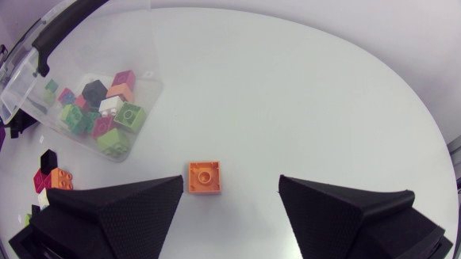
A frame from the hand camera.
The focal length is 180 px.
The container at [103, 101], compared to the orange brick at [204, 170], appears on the left side in the image.
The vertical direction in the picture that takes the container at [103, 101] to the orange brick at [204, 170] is down.
